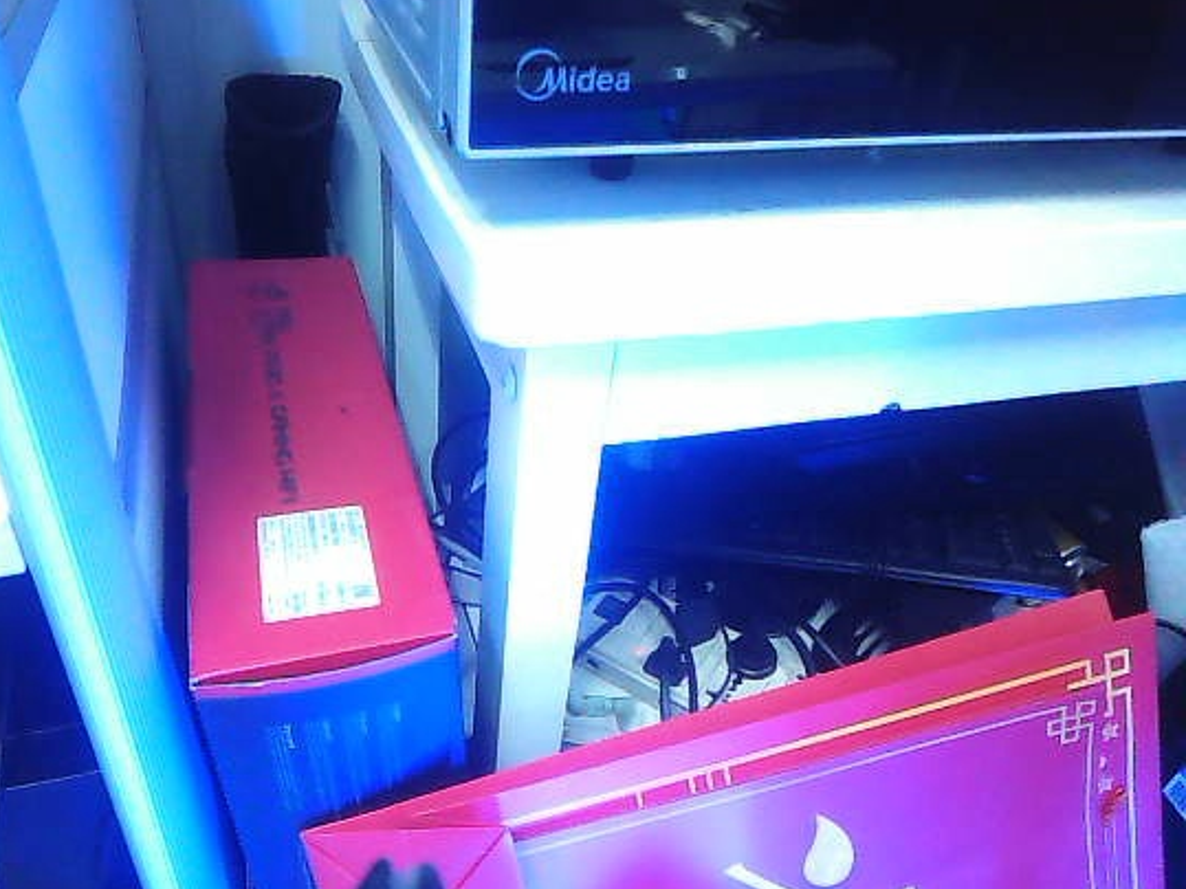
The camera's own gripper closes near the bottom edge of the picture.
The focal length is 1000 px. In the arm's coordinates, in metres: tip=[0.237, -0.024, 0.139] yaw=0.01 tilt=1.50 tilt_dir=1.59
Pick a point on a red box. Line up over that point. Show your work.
Red box: pixel (306, 544)
Where the gripper would land: below the image
Offset right in the image ≈ -0.083 m
Offset up in the image ≈ 0.303 m
Image right, in the arm's axes = (cos(yaw), sin(yaw)) = (cos(0.01), sin(0.01)) = (1.000, 0.010)
Image up, in the arm's axes = (-sin(yaw), cos(yaw)) = (-0.010, 1.000)
Move = offset right × image right + offset up × image up = -0.083 × (1.000, 0.010) + 0.303 × (-0.010, 1.000) = (-0.086, 0.302) m
Target = tip + move = (0.237, -0.024) + (-0.086, 0.302) = (0.151, 0.278) m
Distance to move = √((-0.086)² + 0.302²) = 0.314 m
Lined up before moving (within 0.02 m)? 0.314 ≥ 0.02, so no
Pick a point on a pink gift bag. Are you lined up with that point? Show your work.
Pink gift bag: pixel (837, 826)
Where the gripper would land: below the image
Offset right in the image ≈ 0.165 m
Offset up in the image ≈ 0.250 m
Image right, in the arm's axes = (cos(yaw), sin(yaw)) = (cos(0.01), sin(0.01)) = (1.000, 0.010)
Image up, in the arm's axes = (-sin(yaw), cos(yaw)) = (-0.010, 1.000)
Move = offset right × image right + offset up × image up = 0.165 × (1.000, 0.010) + 0.250 × (-0.010, 1.000) = (0.163, 0.252) m
Target = tip + move = (0.237, -0.024) + (0.163, 0.252) = (0.400, 0.228) m
Distance to move = √(0.163² + 0.252²) = 0.300 m
Lined up (within 0.02 m)? 0.300 ≥ 0.02, so no
